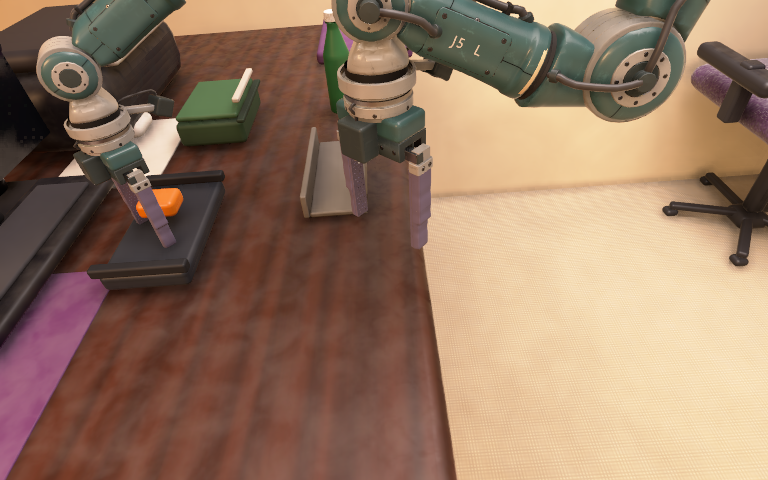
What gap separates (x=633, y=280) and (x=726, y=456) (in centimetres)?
60.0

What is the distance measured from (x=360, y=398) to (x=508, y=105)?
1510mm

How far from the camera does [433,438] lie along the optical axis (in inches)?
17.88

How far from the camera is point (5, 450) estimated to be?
47.0 cm

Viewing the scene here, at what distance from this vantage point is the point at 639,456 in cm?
116.2

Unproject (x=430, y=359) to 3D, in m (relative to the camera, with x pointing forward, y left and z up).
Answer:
(0.524, -0.053, -0.136)

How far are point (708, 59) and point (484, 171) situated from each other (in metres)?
0.82

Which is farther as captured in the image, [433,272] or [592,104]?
[433,272]

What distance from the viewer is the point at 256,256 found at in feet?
2.19

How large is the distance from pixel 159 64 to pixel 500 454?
4.138 ft

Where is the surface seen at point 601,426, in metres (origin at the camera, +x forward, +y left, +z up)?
(1.225, -0.579, -0.497)

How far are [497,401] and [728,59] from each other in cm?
121.9

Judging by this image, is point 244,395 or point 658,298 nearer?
point 244,395

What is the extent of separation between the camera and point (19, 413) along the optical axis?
19.72 inches

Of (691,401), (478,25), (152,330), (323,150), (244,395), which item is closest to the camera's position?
(478,25)

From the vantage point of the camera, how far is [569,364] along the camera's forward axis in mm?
1368

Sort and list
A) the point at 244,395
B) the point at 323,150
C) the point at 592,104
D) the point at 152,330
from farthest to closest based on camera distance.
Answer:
the point at 323,150
the point at 152,330
the point at 244,395
the point at 592,104

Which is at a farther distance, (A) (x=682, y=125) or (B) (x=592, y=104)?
(A) (x=682, y=125)

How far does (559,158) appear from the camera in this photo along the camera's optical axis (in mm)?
1910

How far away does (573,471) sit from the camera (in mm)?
1145

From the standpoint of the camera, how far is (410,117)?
0.40m

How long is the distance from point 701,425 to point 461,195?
1.17m

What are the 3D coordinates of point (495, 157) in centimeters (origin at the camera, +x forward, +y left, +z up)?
(189.5, -45.9, 34.0)
